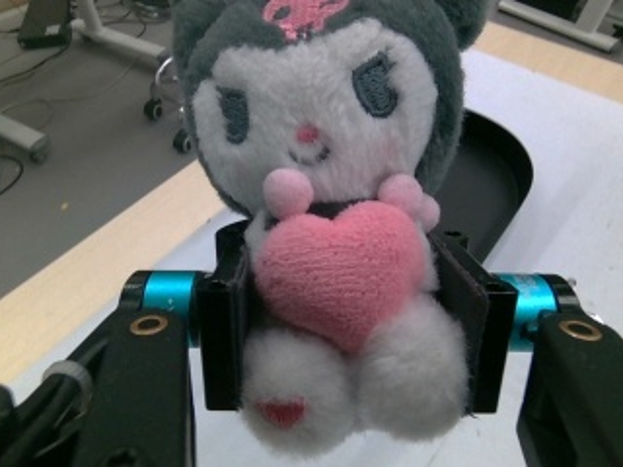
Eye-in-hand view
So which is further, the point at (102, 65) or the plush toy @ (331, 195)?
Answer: Comparing how far the point at (102, 65) and the plush toy @ (331, 195) are from the camera, the farther is the point at (102, 65).
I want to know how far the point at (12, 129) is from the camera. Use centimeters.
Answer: In this image, the depth of the point at (12, 129) is roughly 134.4 centimetres.
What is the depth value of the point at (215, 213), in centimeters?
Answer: The camera is separated from the point at (215, 213) by 39.0 centimetres.
